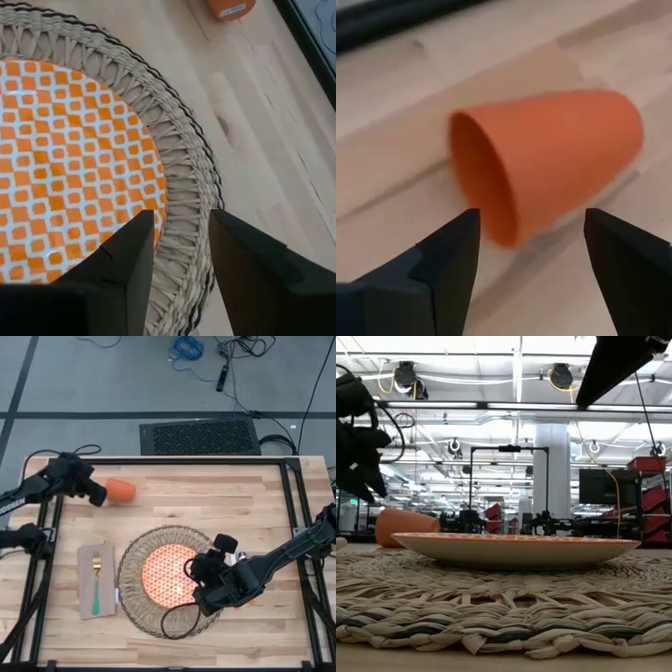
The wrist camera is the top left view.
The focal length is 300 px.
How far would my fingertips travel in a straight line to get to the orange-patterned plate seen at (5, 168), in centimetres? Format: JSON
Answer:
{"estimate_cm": 17.8}
